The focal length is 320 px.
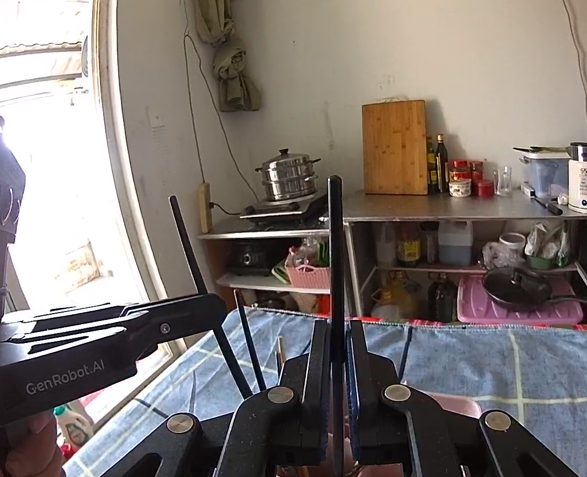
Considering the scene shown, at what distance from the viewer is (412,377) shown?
15.01 inches

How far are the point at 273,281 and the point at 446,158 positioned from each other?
0.965 meters

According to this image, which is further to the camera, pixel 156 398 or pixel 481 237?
pixel 481 237

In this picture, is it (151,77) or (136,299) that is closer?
(151,77)

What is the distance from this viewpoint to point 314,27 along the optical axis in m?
1.397

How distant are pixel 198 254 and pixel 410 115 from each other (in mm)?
1170

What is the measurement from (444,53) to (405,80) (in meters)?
0.237

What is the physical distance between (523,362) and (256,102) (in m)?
1.685

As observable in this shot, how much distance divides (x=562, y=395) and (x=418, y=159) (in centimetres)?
122.0

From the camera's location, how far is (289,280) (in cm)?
140.9

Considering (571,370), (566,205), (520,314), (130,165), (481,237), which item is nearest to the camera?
(571,370)

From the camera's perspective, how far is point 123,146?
1.176 metres

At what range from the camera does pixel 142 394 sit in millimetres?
442

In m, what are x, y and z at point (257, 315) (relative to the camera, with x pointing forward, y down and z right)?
(0.631, 0.153, -0.074)

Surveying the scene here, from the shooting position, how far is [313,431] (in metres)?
0.069

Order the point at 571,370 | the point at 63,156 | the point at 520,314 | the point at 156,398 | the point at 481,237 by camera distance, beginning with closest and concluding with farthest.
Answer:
1. the point at 571,370
2. the point at 156,398
3. the point at 520,314
4. the point at 481,237
5. the point at 63,156

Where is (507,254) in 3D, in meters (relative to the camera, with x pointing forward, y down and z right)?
(1.155, 0.061, 0.906)

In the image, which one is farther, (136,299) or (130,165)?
(136,299)

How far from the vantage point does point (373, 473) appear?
0.188 meters

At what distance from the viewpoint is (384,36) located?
1.269 meters

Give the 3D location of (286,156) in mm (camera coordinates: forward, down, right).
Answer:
(1382, -359, -34)

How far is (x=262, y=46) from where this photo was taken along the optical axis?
5.074 feet

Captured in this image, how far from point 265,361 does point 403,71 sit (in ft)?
4.501
